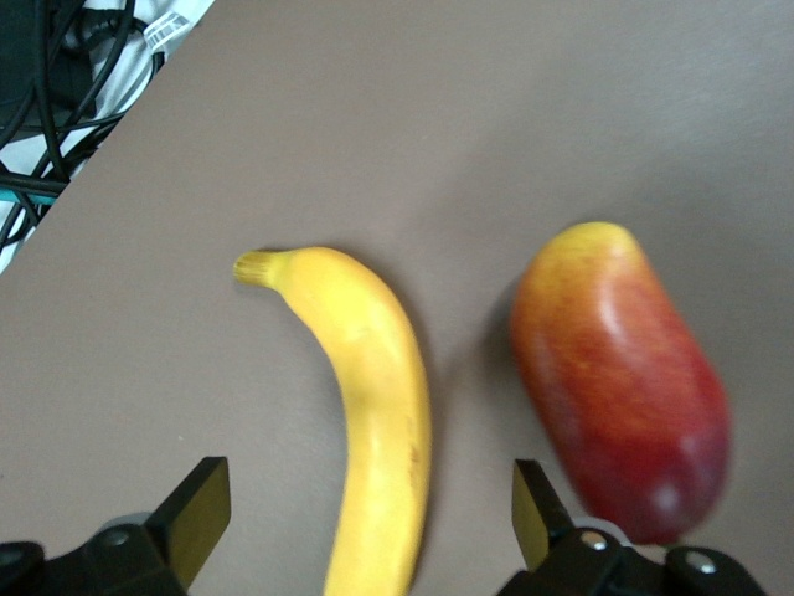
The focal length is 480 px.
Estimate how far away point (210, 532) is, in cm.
13.6
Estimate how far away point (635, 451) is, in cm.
15.9
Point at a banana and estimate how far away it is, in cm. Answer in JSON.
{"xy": [372, 397], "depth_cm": 19.8}
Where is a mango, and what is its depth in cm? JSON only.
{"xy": [619, 379], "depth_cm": 16.0}
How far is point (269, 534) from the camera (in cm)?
24.5
